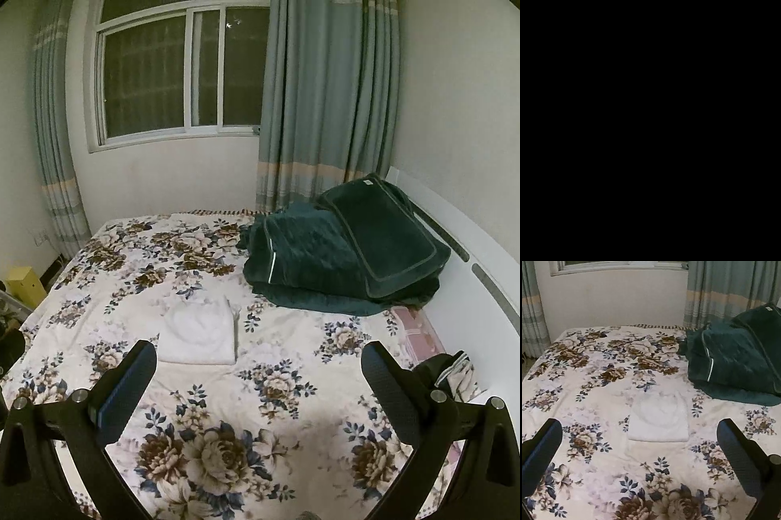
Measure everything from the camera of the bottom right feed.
Query: Can the hand, opened 59 cm, get around the white garment at (658,419)?
Result: Yes
